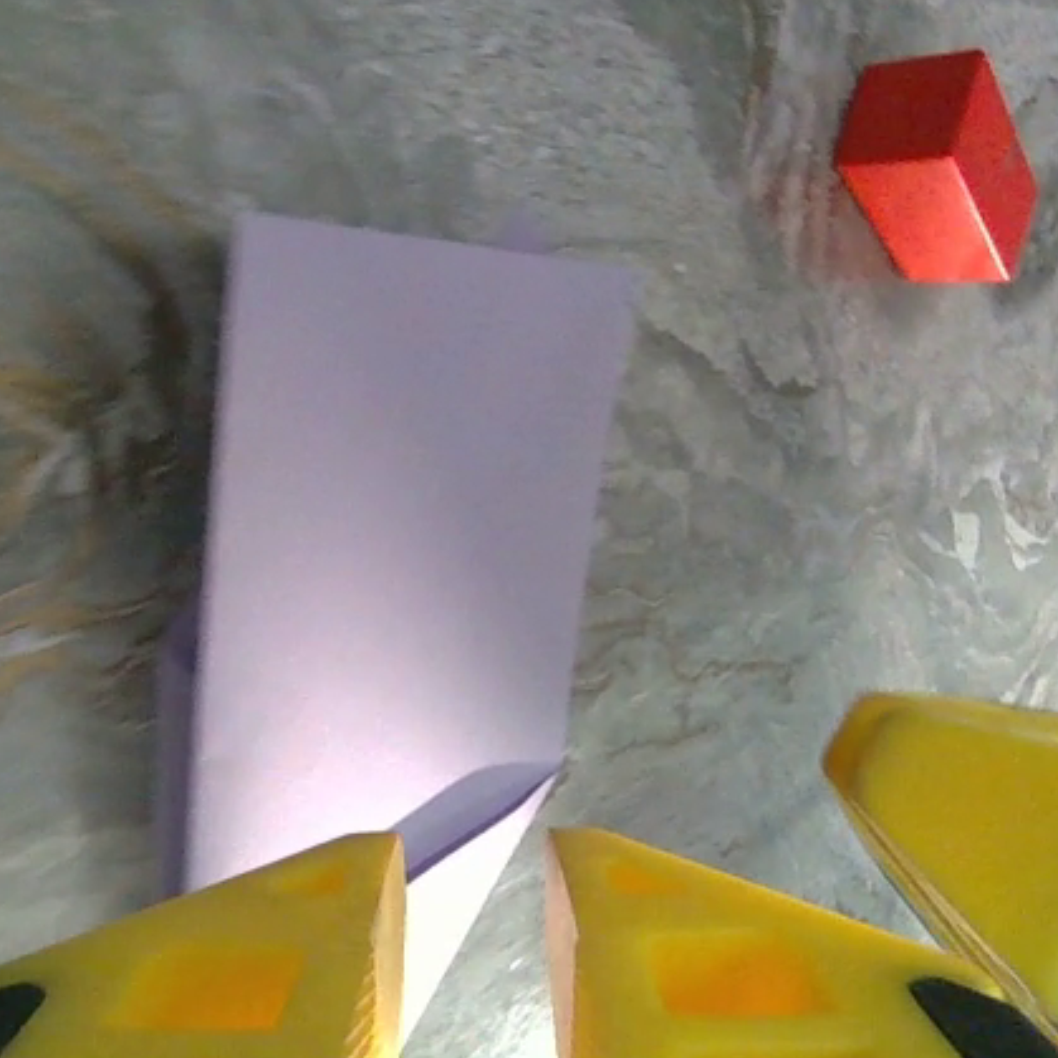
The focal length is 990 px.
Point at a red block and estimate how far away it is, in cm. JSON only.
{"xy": [935, 170], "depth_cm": 23.6}
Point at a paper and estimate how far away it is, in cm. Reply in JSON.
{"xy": [369, 675], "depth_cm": 16.3}
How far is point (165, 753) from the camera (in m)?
0.141
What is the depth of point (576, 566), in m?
0.201
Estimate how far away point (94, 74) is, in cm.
11.9
